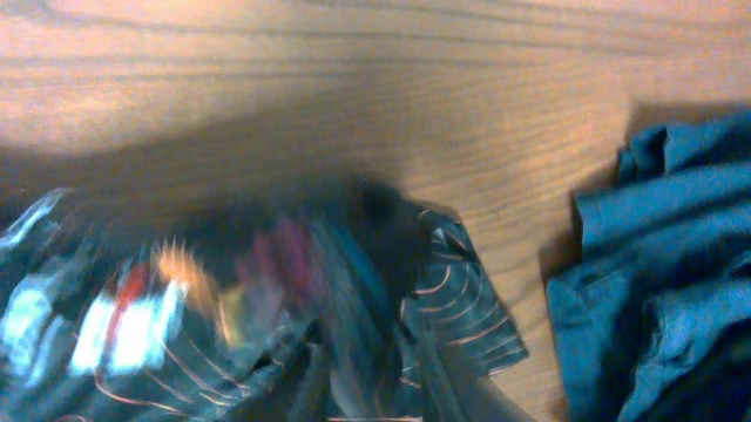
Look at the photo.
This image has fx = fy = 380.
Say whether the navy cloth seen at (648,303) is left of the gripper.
No.

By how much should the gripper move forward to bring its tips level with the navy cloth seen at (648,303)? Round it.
About 10 centimetres.

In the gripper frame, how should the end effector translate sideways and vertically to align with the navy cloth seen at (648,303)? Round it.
Right 16 centimetres; down 7 centimetres.

